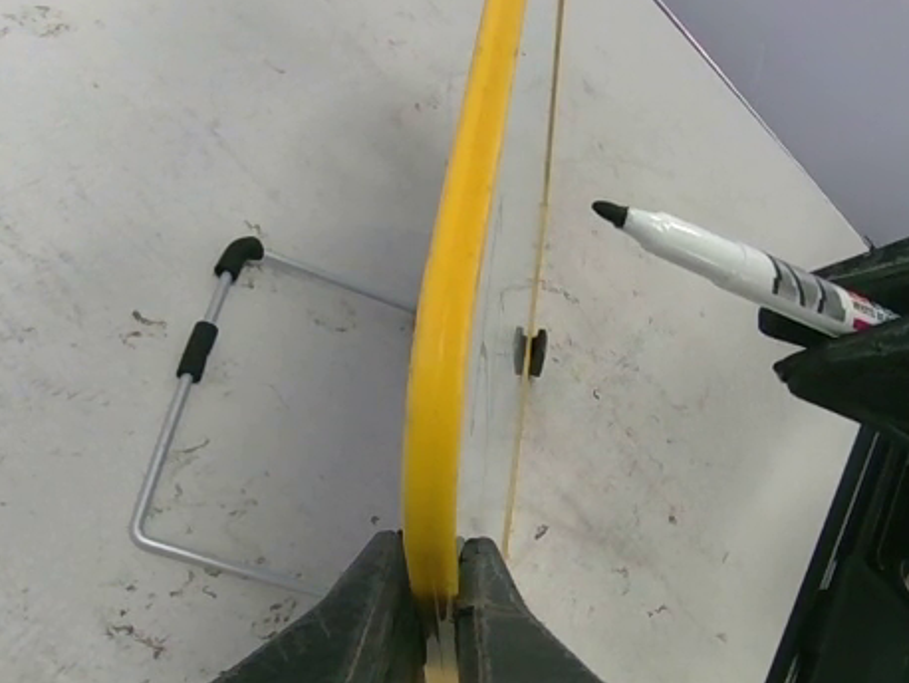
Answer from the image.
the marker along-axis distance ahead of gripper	2.3 inches.
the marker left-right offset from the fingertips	Right: 2.4 inches.
